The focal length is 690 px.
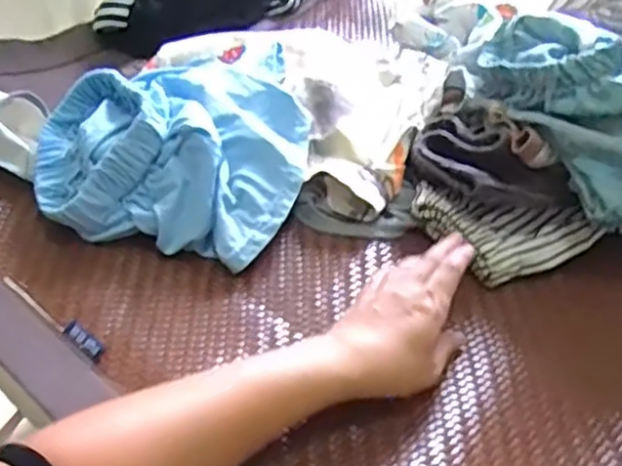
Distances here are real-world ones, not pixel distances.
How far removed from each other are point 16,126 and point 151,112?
0.160m

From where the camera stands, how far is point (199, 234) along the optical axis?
561mm

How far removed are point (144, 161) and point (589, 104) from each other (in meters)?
0.348

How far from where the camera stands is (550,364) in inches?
20.90

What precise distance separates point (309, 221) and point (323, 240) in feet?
0.076

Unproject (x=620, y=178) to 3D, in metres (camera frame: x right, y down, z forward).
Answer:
(0.225, -0.039, 0.538)

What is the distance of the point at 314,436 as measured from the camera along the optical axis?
1.530 ft

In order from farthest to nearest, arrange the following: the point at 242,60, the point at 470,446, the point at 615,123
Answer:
1. the point at 242,60
2. the point at 615,123
3. the point at 470,446

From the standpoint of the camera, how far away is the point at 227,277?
0.562 metres

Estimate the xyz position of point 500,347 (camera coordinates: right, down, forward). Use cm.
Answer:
(14.3, 8.7, 53.8)

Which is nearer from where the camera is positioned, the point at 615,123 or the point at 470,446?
the point at 470,446

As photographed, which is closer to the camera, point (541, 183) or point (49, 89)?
point (541, 183)

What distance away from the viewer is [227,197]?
1.844ft

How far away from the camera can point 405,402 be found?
494mm

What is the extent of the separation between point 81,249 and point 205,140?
140 mm

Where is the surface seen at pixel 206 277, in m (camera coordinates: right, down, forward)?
(-0.086, 0.037, 0.562)

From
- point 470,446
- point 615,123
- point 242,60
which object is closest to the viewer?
point 470,446

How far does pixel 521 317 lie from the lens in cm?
56.3

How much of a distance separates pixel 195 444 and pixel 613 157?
0.374 metres

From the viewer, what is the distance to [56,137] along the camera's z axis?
0.613 metres

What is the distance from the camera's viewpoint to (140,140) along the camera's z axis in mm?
567

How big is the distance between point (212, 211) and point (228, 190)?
22 mm

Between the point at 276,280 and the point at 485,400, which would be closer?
the point at 485,400
